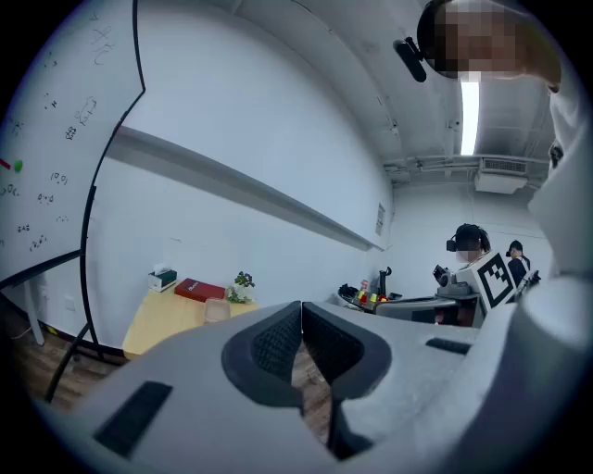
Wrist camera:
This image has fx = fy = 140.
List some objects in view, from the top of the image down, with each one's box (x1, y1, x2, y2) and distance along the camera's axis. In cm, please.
- green potted plant: [227, 271, 255, 304], 73.7 cm
- red box: [174, 279, 226, 302], 58.9 cm
- clear plastic container: [204, 298, 231, 325], 54.3 cm

